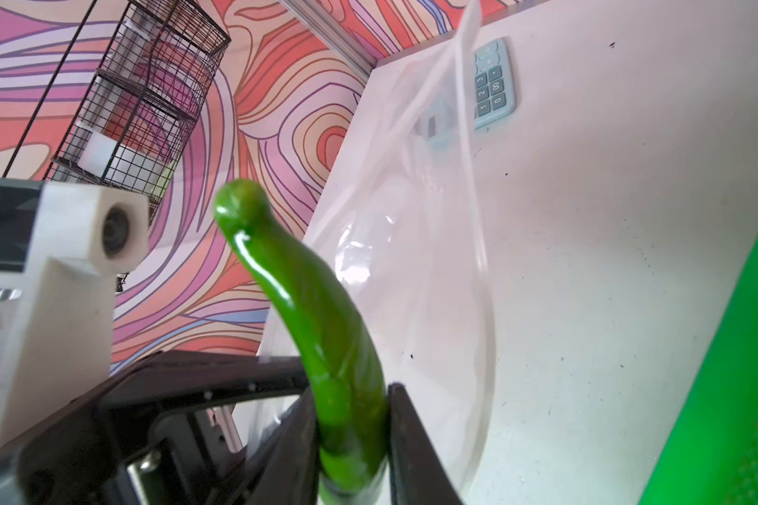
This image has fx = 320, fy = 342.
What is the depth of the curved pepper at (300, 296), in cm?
7.5
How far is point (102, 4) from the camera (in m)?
0.468
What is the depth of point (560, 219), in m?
0.282
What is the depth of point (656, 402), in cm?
19.9
